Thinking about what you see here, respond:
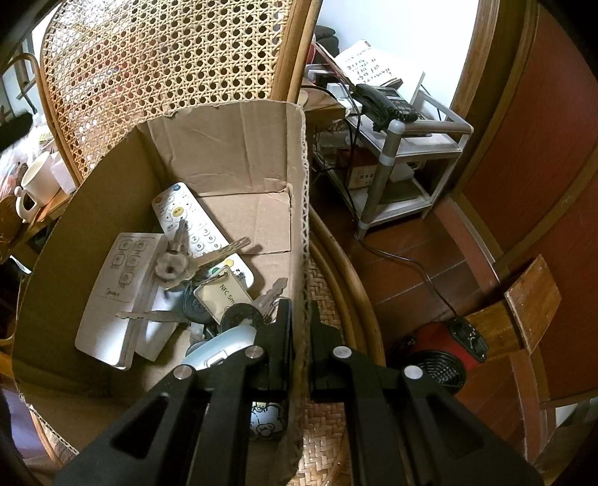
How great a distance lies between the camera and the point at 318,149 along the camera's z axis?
0.76m

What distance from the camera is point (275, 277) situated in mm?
189

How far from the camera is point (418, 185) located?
2.473 ft

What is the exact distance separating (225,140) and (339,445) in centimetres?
26.3

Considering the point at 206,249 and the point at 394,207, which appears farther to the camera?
the point at 394,207

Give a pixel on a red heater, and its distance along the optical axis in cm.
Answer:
[441, 354], 38.0 cm

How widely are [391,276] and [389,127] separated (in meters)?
0.45

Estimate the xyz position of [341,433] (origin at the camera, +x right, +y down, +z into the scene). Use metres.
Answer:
(0.031, 0.131, 0.123)

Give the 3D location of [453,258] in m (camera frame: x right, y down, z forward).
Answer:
(0.574, 0.033, 0.707)

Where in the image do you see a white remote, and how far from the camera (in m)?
[186, 217], 0.192 m

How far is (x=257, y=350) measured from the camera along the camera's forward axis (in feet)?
0.24

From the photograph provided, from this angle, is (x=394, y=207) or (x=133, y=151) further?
(x=394, y=207)

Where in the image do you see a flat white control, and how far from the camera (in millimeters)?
(115, 283), 130 millimeters

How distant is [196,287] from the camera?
0.500ft

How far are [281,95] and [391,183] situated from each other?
0.68 metres

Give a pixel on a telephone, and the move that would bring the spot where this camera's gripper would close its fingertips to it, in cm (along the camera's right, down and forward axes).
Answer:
(388,100), offset (21.8, -39.4, 31.0)

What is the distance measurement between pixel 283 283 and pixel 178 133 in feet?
0.54

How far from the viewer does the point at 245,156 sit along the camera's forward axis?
197 mm

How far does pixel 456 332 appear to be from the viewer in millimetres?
385

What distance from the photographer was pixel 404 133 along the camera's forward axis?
395 mm

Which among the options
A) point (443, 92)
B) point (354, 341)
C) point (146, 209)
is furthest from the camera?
point (443, 92)
